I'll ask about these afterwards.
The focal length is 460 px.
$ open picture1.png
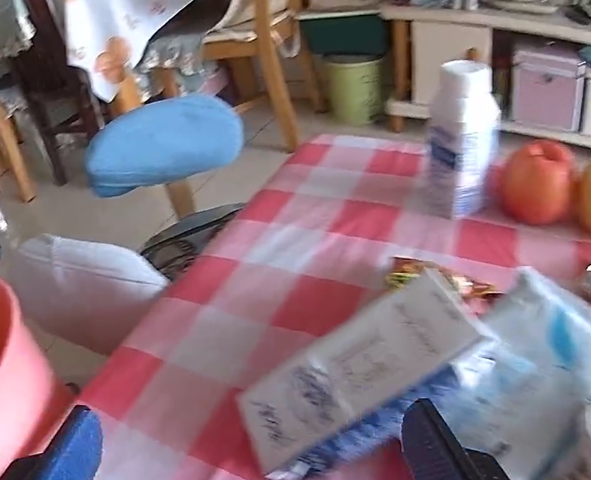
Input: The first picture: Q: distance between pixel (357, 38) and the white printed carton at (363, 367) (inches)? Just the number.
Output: 55.0
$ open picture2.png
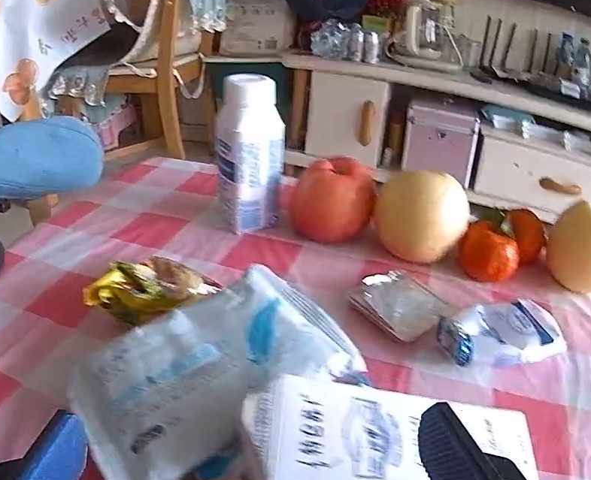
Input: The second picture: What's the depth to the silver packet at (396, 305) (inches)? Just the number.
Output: 12.0
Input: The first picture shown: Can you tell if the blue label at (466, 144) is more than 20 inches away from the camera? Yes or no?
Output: No.
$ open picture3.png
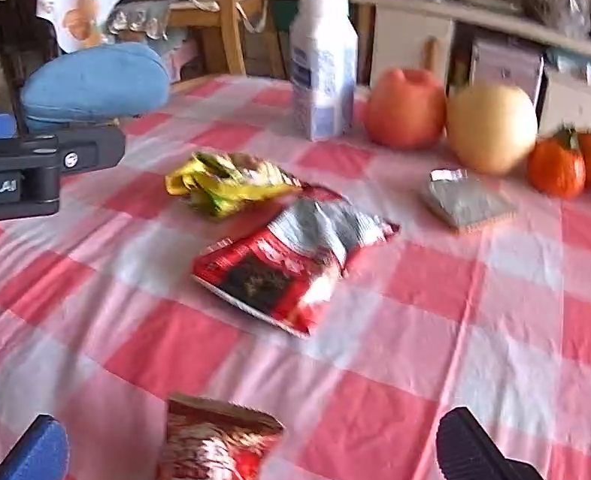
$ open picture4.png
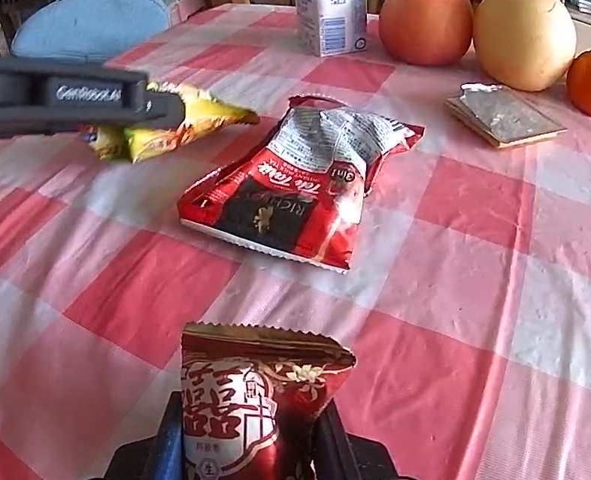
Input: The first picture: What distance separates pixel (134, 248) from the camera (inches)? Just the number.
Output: 46.9
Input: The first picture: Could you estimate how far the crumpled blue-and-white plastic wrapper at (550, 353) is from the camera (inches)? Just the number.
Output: 8.4
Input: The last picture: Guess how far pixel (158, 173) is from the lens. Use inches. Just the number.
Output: 9.1
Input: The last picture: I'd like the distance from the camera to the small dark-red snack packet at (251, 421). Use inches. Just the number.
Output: 3.8
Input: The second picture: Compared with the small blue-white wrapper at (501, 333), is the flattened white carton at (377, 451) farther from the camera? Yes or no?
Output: No.
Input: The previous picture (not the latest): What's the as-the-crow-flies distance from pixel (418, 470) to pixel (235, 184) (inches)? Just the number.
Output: 7.5
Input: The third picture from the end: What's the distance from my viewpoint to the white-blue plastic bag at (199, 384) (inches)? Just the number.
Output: 7.9
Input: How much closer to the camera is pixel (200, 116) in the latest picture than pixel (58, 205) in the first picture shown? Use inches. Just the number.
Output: 48.7
